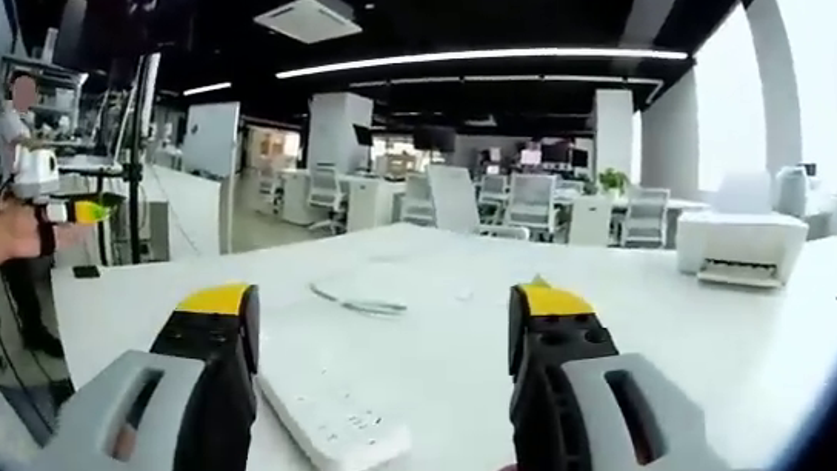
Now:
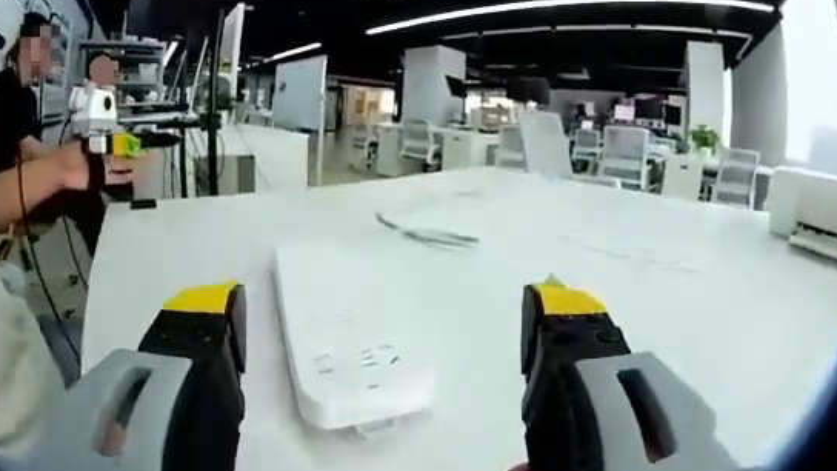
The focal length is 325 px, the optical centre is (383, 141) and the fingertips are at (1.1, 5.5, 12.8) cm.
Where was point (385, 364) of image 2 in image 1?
[372, 424]
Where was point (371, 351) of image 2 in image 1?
[358, 417]
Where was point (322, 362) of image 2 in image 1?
[325, 429]
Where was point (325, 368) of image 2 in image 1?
[329, 433]
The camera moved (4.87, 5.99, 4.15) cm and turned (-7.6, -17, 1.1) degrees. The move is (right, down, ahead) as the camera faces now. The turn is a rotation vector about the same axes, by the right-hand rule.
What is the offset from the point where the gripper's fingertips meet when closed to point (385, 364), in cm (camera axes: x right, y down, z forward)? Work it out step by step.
In image 1: (372, 424)
Lens distortion: large, but it has little effect on this depth
With the camera's turn undone = (372, 424) rotated by (7.6, 17, -1.1) degrees = (472, 363)
Parallax in x = 472 - 385 = 87 px
Pixels from centre = 472 - 383 = 89 px
Depth = (focal length * move right - pixels from centre * move ahead) / parallax = (325 * 4.87 - 89 * 4.15) / 87 = (1582.75 - 369.35) / 87 = 1213.4 / 87 = 13.9 cm
Right of the camera: about 0.1 cm
Down from the camera: about 11.4 cm
Offset = (right, down, depth) - fingertips = (0.1, 11.4, 13.9) - (1.1, 5.5, 12.8) = (-1.0, 5.9, 1.1) cm
If I closed now, would that point be between the fingertips? no
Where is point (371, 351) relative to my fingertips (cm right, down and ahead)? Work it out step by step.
In image 1: (358, 417)
Lens distortion: too large to triangulate
Depth by eye: about 15.7 cm
Right of the camera: about -0.7 cm
Down from the camera: about 11.9 cm
Offset = (right, down, depth) - fingertips = (-0.7, 11.9, 15.7) - (1.1, 5.5, 12.8) = (-1.8, 6.4, 2.9) cm
If I closed now, would that point be between the fingertips? no
